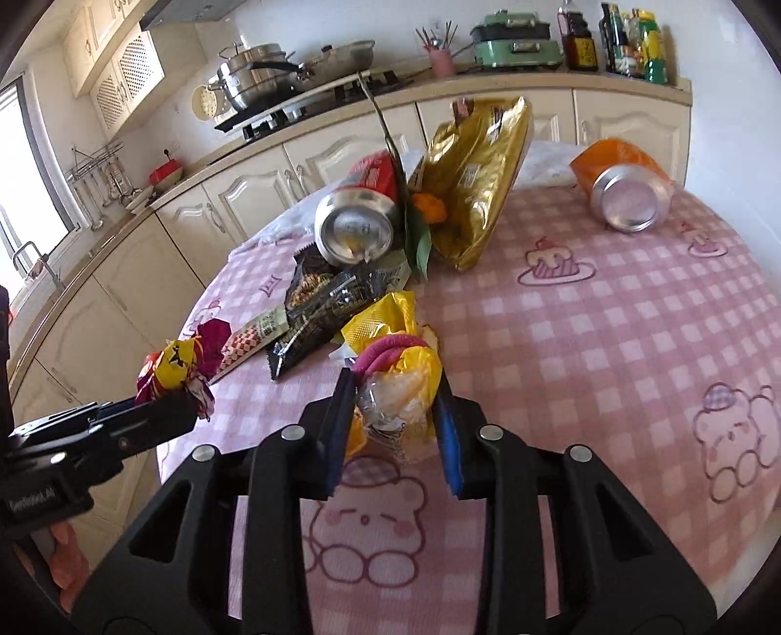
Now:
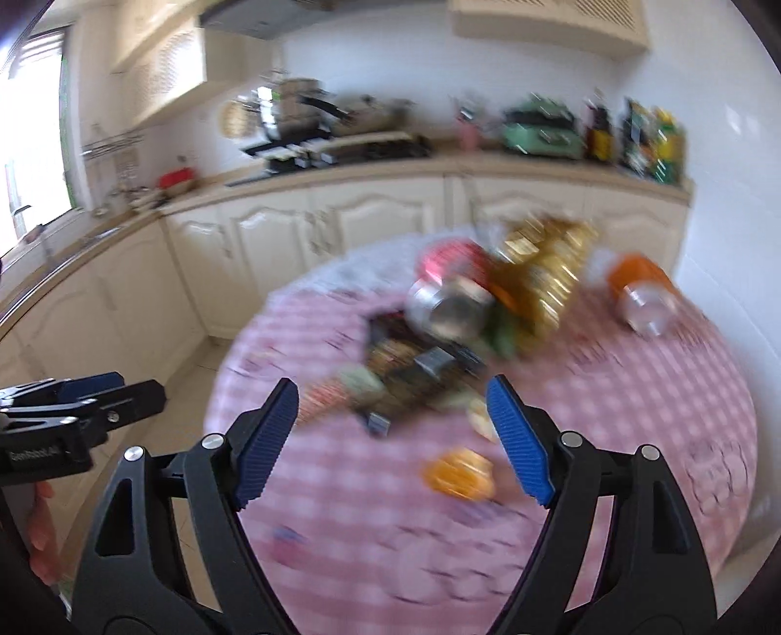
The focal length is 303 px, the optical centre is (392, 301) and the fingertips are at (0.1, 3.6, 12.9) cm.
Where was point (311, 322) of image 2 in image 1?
[250, 272]
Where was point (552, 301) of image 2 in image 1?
[482, 196]
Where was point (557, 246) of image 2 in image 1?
[489, 135]
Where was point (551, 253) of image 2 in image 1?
[483, 145]
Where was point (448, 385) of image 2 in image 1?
[351, 311]
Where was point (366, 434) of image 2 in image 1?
[270, 376]
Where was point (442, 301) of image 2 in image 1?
[331, 216]
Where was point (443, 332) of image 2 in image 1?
[342, 251]
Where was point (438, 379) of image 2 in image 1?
[337, 305]
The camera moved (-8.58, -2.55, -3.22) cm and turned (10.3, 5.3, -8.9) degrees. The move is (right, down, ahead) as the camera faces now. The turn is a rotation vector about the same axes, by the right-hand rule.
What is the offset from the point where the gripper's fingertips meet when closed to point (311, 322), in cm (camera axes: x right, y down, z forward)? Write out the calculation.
In image 1: (250, 272)
Lens distortion: too large to triangulate
Depth by eye ≈ 31.3 cm
Right of the camera ≈ -8.7 cm
Down from the camera ≈ 2.2 cm
From the fingertips = (right, down, depth) − fingertips = (-8.7, 2.2, 31.3) − (0.1, 3.6, 12.9) = (-8.8, -1.4, 18.4) cm
Between the fingers? no
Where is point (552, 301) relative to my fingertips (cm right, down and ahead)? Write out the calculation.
In image 1: (482, 196)
Lens distortion: too large to triangulate
Depth by eye ≈ 23.4 cm
Right of the camera ≈ 13.8 cm
Down from the camera ≈ 0.0 cm
From the fingertips = (right, down, depth) − fingertips = (13.8, 0.0, 23.4) − (0.1, 3.6, 12.9) = (13.7, -3.6, 10.5) cm
Between the fingers? no
